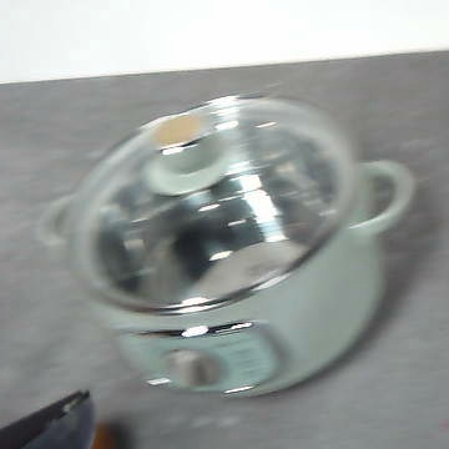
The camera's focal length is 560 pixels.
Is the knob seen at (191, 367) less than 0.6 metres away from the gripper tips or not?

yes

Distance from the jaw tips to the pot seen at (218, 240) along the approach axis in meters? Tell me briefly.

0.410 metres forward.

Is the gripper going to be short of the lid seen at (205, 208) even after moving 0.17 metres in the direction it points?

yes

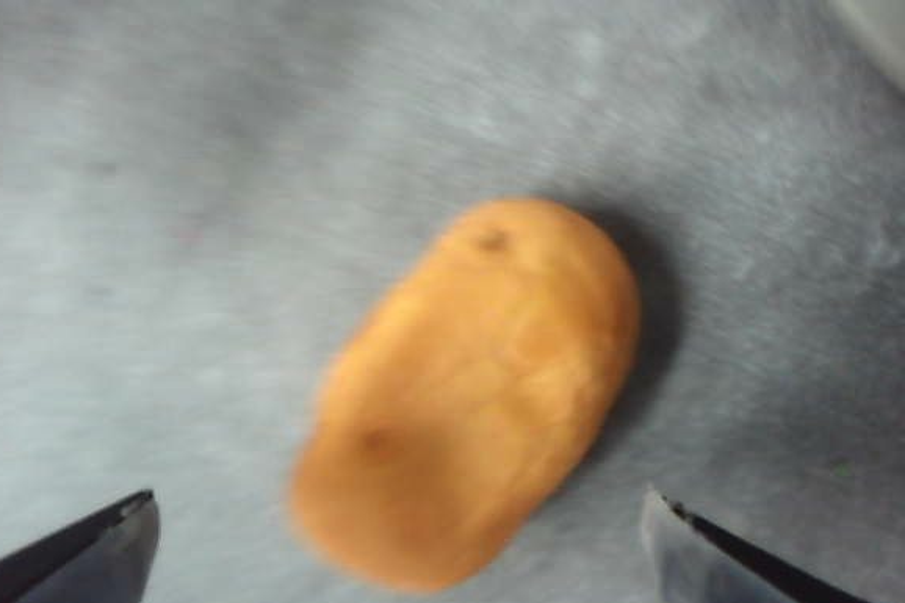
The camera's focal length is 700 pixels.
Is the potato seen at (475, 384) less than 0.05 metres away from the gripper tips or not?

yes

